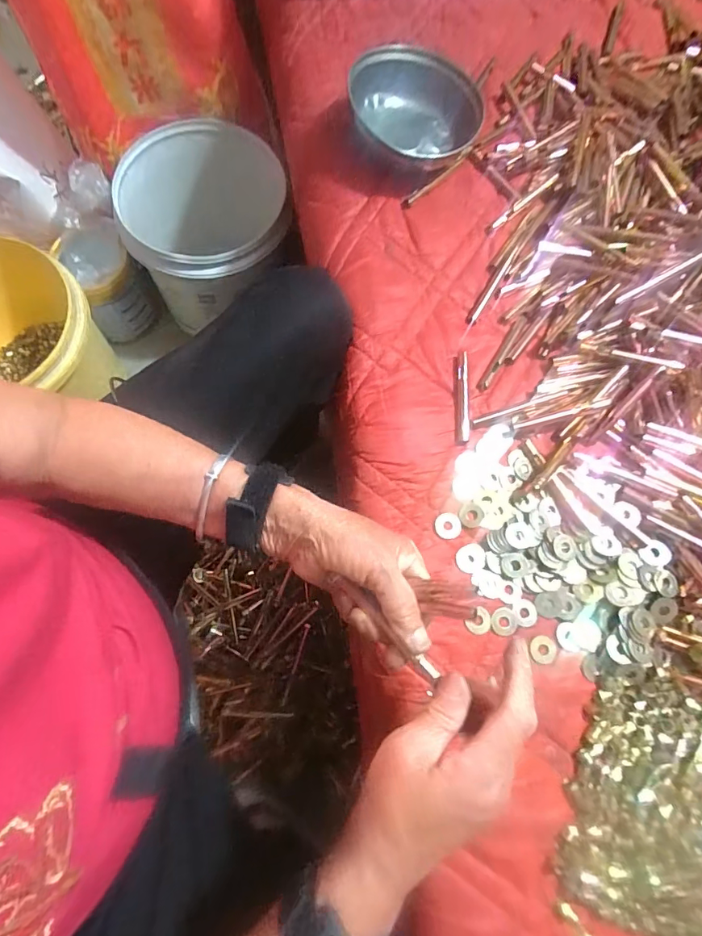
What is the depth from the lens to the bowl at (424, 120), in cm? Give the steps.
Edge pixels: (349, 107), (484, 107)
True size parallel to the image plane ≈ 14.3 cm
Apparent size = 484 - 349 = 135 px
Focal length ≈ 460 px
Distance = focal length · true size / apparent size = 460 · 14.3 / 135 = 48.7 cm
